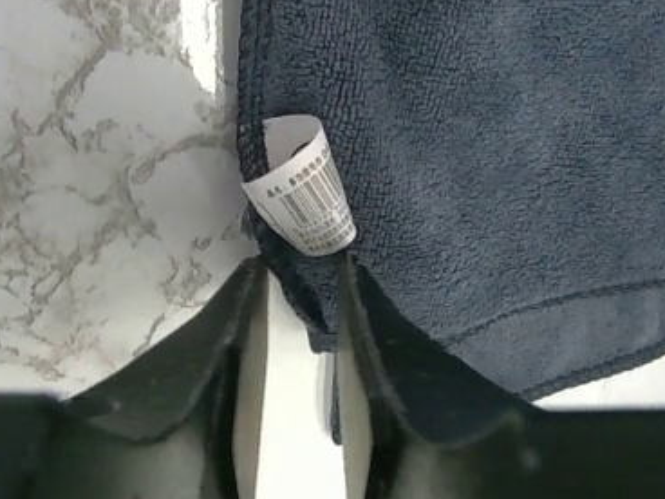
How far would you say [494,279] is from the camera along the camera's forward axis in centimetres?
18.0

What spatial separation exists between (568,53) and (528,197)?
36 millimetres

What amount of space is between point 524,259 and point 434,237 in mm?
35

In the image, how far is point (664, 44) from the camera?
167 mm

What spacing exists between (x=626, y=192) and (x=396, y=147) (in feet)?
0.25

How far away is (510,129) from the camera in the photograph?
0.16 m

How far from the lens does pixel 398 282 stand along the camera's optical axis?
0.537 feet

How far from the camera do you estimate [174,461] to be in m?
0.05

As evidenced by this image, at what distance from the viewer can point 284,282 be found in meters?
0.15

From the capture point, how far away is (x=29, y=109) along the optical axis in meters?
0.12

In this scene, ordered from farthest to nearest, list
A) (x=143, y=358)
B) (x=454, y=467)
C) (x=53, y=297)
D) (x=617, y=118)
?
(x=617, y=118), (x=53, y=297), (x=143, y=358), (x=454, y=467)

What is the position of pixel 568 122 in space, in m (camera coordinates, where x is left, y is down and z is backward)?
(-0.055, -0.030, -0.166)

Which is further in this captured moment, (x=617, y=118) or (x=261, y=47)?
(x=617, y=118)

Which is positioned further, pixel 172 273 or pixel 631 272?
pixel 631 272

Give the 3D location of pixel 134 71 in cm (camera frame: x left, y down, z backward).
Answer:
(3.5, -3.2, -12.2)

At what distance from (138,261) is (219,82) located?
4.0 cm

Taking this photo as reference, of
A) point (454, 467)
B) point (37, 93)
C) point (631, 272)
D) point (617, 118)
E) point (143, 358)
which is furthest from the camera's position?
point (631, 272)

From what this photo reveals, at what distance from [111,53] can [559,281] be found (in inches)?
5.21

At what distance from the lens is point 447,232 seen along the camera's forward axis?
163mm

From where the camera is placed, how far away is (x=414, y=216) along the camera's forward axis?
0.511ft

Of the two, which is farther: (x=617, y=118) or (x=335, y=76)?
(x=617, y=118)

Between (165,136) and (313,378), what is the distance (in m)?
0.08

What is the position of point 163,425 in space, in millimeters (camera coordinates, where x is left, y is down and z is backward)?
(16, 17, -68)
